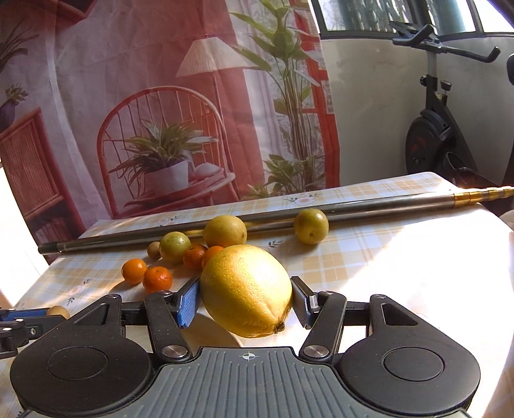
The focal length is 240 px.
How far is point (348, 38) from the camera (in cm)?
95.5
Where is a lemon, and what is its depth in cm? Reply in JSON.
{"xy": [311, 222], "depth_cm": 29.4}
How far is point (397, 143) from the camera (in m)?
1.167
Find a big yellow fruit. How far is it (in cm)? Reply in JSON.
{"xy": [245, 286], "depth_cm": 11.2}
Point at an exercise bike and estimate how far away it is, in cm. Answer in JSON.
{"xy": [436, 145], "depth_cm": 76.1}
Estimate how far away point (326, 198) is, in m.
0.425
